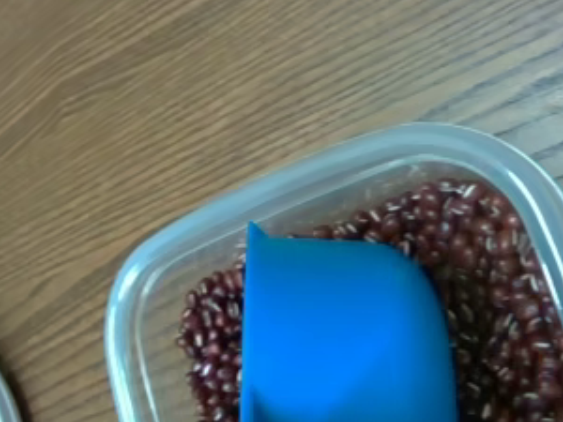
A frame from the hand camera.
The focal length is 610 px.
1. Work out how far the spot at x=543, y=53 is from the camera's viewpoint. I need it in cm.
21.7 cm
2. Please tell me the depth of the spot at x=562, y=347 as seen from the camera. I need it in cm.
17.0 cm
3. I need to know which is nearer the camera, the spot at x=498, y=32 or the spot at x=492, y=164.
The spot at x=492, y=164
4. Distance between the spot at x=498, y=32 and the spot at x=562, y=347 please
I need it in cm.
11.6 cm
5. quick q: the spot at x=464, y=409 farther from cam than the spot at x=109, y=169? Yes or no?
No
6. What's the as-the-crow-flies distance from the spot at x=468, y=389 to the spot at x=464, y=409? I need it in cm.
0.7 cm
